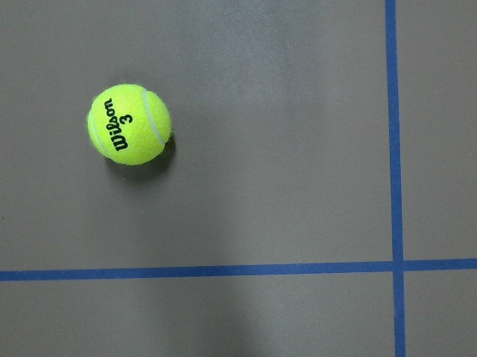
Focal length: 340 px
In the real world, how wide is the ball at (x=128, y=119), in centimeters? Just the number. 6.5
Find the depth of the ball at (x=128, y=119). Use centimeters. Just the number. 27.0
